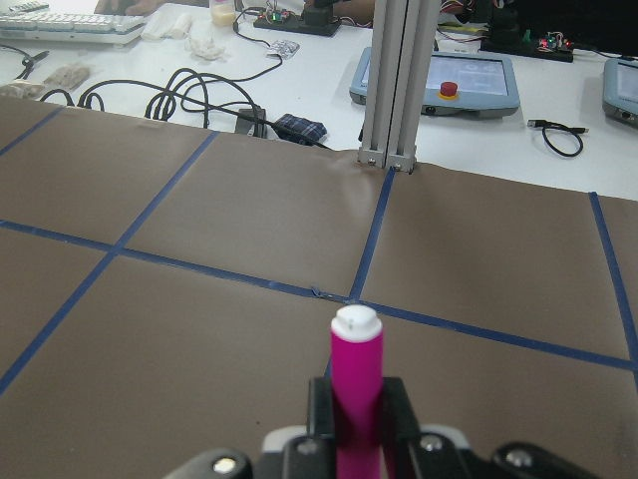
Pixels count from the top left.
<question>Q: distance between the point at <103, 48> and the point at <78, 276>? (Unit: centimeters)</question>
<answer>76</answer>
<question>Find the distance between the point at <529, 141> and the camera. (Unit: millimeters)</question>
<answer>771</answer>
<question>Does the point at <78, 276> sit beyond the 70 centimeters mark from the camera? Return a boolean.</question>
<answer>false</answer>
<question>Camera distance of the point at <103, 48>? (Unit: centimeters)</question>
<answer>100</answer>
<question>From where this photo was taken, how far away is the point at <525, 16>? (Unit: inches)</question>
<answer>42</answer>
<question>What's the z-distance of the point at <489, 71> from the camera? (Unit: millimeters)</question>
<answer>884</answer>
